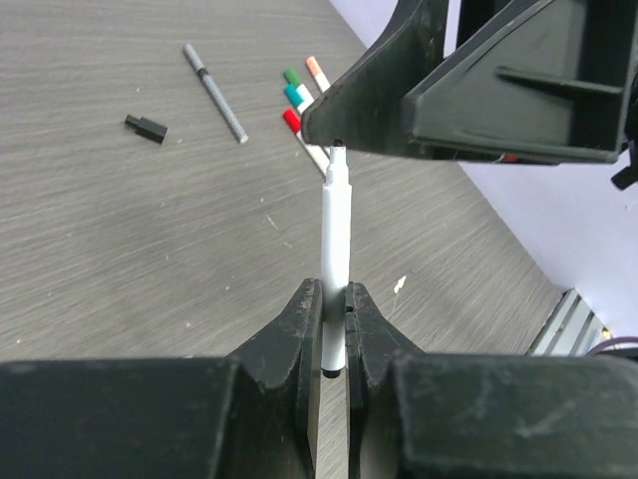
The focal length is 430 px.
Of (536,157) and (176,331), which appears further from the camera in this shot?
(176,331)

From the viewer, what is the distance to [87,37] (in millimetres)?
408

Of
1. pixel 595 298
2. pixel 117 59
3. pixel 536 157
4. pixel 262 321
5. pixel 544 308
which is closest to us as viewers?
pixel 536 157

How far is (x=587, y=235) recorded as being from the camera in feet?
1.943

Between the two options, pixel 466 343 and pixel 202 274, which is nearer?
pixel 202 274

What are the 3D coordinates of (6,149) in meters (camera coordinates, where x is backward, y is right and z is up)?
(-0.313, -0.221, 0.064)

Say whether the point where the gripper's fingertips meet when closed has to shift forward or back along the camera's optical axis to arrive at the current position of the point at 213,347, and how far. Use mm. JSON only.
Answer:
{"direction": "forward", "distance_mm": 164}

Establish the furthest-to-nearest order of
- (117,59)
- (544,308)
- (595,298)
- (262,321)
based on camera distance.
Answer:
1. (595,298)
2. (544,308)
3. (117,59)
4. (262,321)

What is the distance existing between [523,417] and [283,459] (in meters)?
0.043

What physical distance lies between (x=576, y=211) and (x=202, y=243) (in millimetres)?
519

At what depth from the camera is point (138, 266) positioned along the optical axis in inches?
12.46

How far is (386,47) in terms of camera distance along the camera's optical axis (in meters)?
0.178

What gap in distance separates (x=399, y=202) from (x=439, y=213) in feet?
0.225

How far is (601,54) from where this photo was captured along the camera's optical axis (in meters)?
0.140

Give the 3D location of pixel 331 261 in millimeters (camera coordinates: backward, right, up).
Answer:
(-138, 4, -7)

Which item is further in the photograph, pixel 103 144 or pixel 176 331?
pixel 103 144

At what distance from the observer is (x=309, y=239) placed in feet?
1.368

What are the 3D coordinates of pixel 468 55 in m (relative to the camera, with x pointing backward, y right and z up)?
(-0.121, 0.043, 0.053)

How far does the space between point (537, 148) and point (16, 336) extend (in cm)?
29.0

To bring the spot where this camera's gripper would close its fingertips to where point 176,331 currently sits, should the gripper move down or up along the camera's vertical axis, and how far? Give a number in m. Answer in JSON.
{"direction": "down", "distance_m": 0.046}

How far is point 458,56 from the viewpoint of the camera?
0.123 m

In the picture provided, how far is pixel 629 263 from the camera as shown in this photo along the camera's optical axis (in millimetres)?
570

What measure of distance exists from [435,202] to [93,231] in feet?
1.337

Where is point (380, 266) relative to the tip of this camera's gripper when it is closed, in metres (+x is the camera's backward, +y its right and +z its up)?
(-0.298, 0.060, -0.010)

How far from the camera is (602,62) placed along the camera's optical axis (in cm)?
14.0

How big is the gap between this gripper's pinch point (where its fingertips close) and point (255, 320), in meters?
0.205

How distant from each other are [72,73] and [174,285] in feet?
0.697
